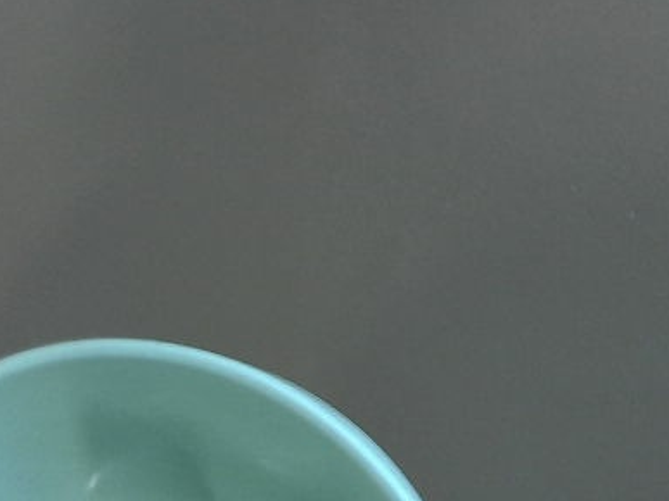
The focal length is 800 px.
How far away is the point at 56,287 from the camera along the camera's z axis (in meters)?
0.27

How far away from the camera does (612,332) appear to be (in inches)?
8.48

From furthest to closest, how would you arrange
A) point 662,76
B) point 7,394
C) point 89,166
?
point 89,166, point 662,76, point 7,394

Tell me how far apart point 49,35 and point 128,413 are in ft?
0.47

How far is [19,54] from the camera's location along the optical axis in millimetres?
281

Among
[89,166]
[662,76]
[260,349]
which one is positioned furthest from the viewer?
[89,166]

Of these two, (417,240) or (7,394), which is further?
(417,240)

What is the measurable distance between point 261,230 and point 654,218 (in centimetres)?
11.6

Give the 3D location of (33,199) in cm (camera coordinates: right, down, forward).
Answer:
(-9.8, -1.7, 27.2)

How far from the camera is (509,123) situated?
23.1 cm

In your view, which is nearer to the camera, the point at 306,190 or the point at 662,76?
the point at 662,76

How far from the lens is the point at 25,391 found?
0.19 metres

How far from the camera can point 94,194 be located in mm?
266

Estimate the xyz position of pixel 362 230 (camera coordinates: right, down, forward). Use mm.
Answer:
(8, -6, 239)

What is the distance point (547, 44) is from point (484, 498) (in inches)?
5.19

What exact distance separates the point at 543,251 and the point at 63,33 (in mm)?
175

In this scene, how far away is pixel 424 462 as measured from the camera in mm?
225

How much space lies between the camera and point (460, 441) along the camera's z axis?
0.22m

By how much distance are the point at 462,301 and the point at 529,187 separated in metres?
0.04

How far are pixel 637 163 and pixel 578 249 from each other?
0.097 ft

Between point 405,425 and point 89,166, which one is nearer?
point 405,425

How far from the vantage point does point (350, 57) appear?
0.25 metres

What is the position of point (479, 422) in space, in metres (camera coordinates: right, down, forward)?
(0.041, 0.048, 0.222)
